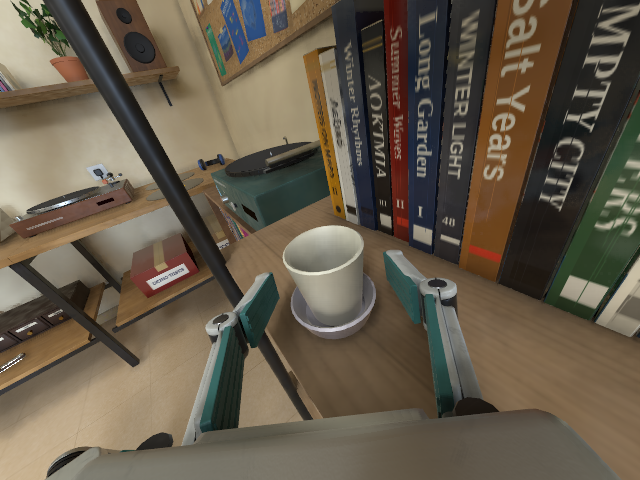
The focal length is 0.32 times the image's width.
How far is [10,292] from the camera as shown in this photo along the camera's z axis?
1373mm

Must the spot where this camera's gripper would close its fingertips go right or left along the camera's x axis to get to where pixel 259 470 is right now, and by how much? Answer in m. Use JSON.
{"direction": "left", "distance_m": 0.017}

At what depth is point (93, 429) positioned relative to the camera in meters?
1.06

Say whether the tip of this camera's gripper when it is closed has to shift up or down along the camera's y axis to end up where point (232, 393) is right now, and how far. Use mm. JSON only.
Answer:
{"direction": "down", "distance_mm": 31}

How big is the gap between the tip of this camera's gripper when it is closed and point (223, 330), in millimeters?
77

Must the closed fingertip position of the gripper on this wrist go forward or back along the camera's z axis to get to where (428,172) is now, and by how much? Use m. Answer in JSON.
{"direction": "forward", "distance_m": 0.021}

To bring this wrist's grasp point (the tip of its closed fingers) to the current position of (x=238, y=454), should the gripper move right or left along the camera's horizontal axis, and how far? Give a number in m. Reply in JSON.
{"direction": "left", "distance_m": 0.022}

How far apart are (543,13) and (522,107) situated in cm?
3.9

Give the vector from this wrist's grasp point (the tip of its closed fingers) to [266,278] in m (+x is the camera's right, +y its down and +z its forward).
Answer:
(-0.048, -0.003, 0.005)

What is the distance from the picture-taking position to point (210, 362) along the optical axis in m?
0.10

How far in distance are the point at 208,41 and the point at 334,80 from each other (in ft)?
5.04

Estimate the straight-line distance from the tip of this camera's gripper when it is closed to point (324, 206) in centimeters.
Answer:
23.2

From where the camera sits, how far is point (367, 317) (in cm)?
17.4

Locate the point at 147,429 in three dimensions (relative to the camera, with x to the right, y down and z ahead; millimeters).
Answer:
(-767, 842, 1013)

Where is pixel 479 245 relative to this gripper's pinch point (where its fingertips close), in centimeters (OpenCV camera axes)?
(12.1, -2.8, 1.4)

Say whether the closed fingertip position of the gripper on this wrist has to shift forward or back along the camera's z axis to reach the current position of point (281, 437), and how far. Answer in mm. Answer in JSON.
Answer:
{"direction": "back", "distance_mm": 124}

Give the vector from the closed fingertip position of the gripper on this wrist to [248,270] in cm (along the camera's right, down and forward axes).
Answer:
(-9.4, 0.4, 10.7)

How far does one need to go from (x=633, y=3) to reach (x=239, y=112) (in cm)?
162.1

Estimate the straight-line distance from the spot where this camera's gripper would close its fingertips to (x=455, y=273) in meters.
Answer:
0.12

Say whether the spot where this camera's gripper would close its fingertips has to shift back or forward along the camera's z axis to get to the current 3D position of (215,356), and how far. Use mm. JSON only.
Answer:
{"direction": "back", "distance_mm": 70}
